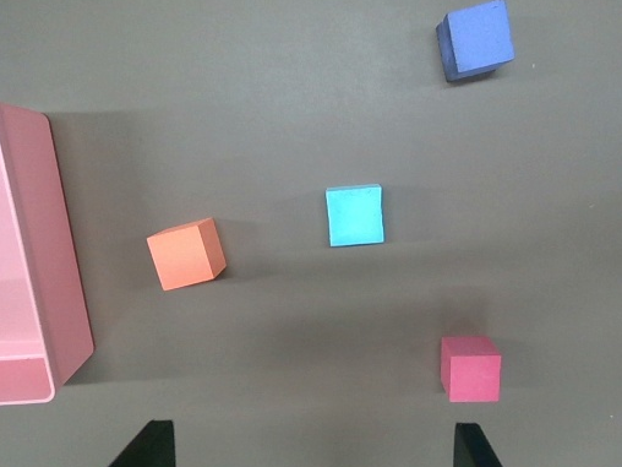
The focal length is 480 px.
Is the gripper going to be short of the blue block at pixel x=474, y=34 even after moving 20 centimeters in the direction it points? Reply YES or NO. YES
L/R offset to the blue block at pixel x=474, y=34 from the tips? 13.7 centimeters right, more or less.
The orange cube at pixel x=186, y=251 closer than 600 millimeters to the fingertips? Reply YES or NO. YES
